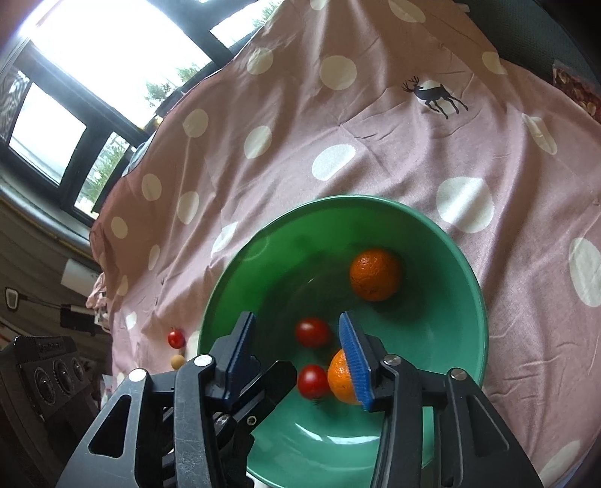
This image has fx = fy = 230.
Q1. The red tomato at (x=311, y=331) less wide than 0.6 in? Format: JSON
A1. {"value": false}

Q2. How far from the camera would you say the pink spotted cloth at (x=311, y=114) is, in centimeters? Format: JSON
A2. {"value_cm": 34.4}

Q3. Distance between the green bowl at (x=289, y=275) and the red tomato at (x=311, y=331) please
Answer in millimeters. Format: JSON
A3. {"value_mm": 62}

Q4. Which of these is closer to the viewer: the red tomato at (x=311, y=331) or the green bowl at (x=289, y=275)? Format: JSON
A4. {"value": "red tomato"}

